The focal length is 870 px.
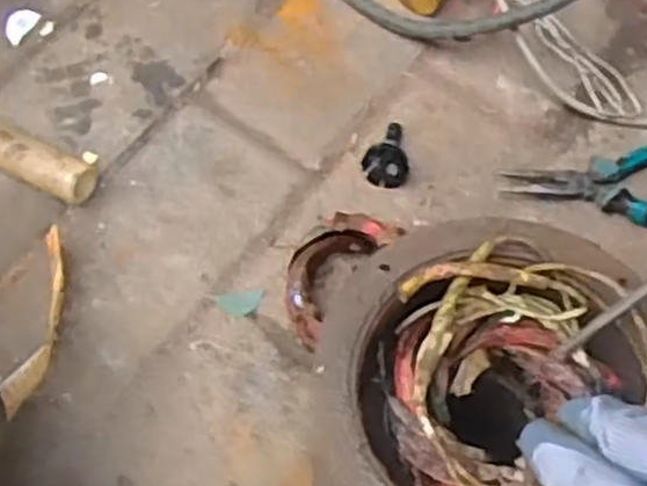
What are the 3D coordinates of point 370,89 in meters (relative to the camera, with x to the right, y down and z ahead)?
(0.037, -0.121, 0.695)

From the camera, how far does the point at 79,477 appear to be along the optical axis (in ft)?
1.79

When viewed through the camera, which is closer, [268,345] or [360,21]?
[268,345]

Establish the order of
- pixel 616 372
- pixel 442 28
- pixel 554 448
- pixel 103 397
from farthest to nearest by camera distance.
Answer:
1. pixel 442 28
2. pixel 103 397
3. pixel 616 372
4. pixel 554 448

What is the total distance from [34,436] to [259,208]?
22.5cm

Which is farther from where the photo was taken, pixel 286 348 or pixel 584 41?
pixel 584 41

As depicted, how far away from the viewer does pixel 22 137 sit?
62.9 cm

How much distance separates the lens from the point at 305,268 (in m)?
0.58

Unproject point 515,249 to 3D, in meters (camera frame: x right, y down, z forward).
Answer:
(0.088, 0.003, 0.402)

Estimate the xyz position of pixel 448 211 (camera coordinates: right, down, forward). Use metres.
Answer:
(0.091, -0.023, 0.643)

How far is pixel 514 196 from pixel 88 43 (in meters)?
0.36

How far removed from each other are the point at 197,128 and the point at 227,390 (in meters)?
0.21

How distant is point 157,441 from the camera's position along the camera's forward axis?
0.56 meters

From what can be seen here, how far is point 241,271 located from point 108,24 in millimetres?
251

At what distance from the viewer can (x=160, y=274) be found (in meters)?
0.61

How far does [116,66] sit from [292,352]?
0.28m

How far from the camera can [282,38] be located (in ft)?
2.33

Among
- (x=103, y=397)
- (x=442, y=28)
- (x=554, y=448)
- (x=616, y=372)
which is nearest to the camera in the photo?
(x=554, y=448)

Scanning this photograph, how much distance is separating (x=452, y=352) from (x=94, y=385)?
0.28 m

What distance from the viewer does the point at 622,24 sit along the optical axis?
2.390ft

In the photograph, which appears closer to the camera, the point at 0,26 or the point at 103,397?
the point at 103,397

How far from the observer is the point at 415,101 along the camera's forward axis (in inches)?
27.01

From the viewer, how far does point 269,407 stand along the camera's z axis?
22.42 inches
